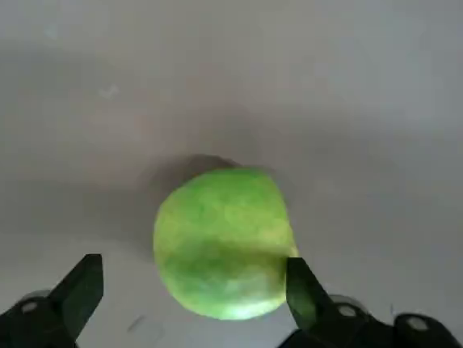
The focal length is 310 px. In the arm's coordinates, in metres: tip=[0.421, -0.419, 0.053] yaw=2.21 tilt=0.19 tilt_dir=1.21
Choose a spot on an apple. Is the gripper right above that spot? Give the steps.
Apple: at (225, 241)
Spot straight below the gripper: (196, 260)
Offset right in the picture ≈ 0.012 m
Offset up in the picture ≈ 0.019 m
Picture right, in the arm's axes = (cos(yaw), sin(yaw)) = (cos(2.21), sin(2.21)) = (-0.597, 0.803)
Picture up, in the arm's axes = (-sin(yaw), cos(yaw)) = (-0.803, -0.597)
Move = offset right * picture right + offset up * picture up = 0.012 * (-0.597, 0.803) + 0.019 * (-0.803, -0.597) = (-0.022, -0.002) m
Target = tip + move = (0.421, -0.419) + (-0.022, -0.002) = (0.399, -0.421) m
Length of the move = sqrt((-0.022)^2 + (-0.002)^2) = 0.022 m
Lined up (within 0.02 m)? 0.022 >= 0.02, so no
